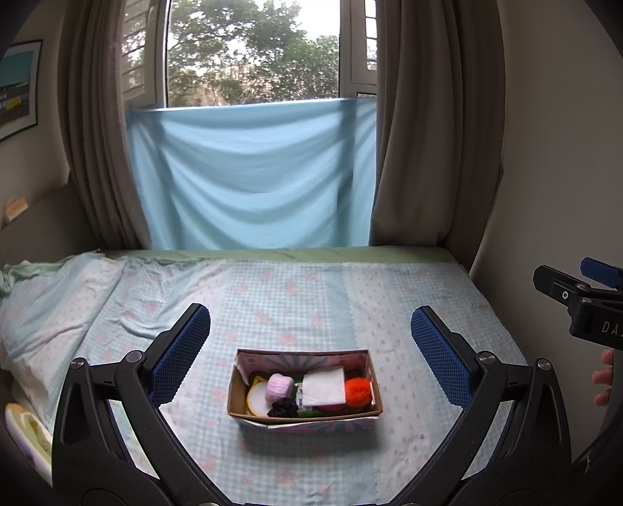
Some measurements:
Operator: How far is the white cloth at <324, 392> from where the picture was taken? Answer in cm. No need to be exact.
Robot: 48 centimetres
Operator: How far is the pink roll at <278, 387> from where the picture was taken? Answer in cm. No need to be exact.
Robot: 49 centimetres
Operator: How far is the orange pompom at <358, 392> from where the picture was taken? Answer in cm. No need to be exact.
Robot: 45 centimetres
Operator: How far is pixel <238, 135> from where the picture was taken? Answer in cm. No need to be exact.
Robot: 99 centimetres
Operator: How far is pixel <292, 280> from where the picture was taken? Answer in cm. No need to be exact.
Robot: 93 centimetres
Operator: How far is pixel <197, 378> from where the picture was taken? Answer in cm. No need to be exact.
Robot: 54 centimetres
